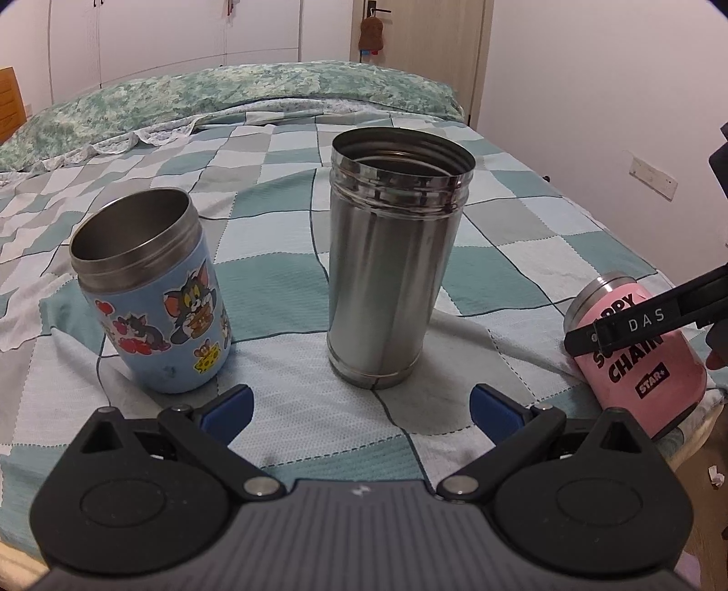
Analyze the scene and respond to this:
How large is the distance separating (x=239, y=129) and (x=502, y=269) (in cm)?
66.2

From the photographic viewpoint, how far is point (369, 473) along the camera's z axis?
0.161 metres

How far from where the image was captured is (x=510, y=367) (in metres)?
0.219

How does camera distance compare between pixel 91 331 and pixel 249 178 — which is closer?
pixel 91 331

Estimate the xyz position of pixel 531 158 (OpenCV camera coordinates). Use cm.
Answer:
(95.1, -82.0, 163.2)

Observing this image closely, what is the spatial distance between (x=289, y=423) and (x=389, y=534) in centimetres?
14.4

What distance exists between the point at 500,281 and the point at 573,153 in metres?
1.536

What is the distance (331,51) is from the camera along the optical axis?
1544mm

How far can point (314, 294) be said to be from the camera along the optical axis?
26.7cm

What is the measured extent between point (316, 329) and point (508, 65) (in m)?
2.172

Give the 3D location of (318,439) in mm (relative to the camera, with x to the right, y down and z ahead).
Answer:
(-24, 74, 174)

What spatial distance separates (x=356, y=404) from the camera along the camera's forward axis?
0.636 ft

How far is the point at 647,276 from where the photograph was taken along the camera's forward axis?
0.965ft

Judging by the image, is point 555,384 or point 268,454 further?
point 555,384

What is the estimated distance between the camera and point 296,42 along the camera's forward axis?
4.805ft

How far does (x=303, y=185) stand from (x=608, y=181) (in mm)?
1419

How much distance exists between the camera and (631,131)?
935mm

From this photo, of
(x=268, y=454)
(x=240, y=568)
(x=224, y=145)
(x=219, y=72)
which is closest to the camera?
(x=240, y=568)

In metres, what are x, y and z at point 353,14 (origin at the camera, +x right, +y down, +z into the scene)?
(-0.059, -1.642, 1.405)

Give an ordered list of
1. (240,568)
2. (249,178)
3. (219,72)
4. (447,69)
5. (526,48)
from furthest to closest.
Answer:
1. (447,69)
2. (526,48)
3. (219,72)
4. (249,178)
5. (240,568)

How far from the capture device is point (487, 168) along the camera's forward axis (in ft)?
1.673

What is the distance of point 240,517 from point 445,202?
12.1cm

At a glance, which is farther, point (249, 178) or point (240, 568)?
point (249, 178)
